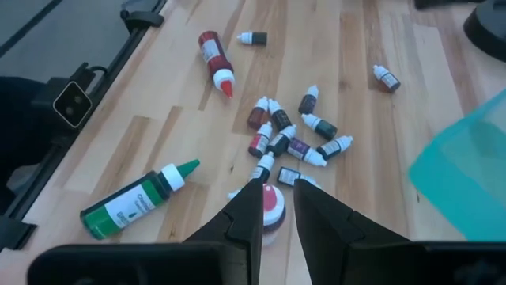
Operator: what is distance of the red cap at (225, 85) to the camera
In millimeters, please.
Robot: 338
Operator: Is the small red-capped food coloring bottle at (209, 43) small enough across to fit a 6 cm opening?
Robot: Yes.
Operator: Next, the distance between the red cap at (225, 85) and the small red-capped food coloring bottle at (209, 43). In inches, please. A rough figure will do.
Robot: 3
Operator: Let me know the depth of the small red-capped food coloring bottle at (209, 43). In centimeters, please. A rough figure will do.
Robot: 36
